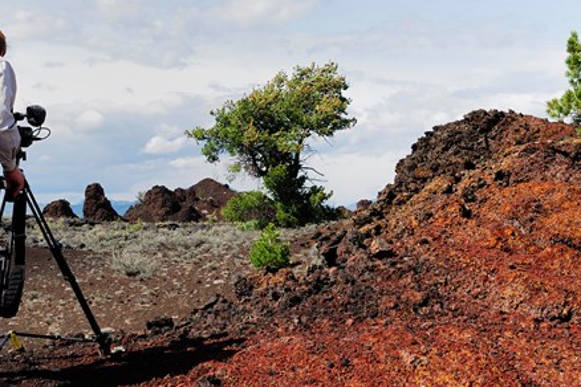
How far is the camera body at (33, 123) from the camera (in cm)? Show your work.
Edges: (28, 105), (36, 141)
Actual span ≈ 27.1 cm
Span in the image = √((36 - 28)² + (141 - 105)²) = 37 px
Focal length ≈ 830 px
Depth = focal length × actual span / span in the image = 830 × 27.1 / 37 = 607.9 cm
